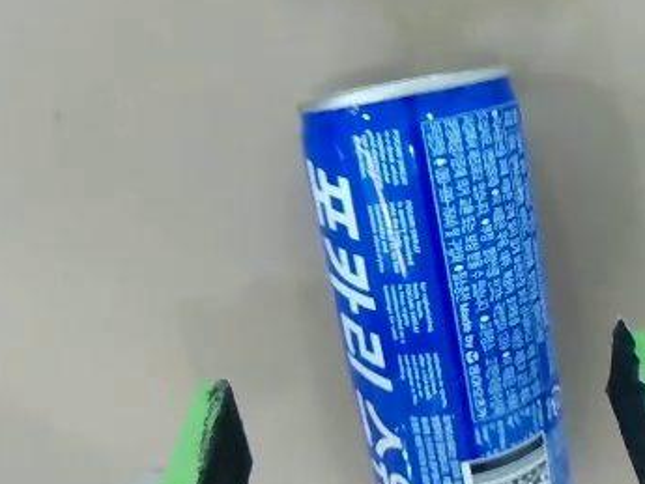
- nearest to cam (point (51, 81)|point (372, 170)): point (372, 170)
- depth order point (621, 266) vs point (367, 279) - farther: point (621, 266)
- point (621, 266) / point (303, 397) distance: 10.3 cm
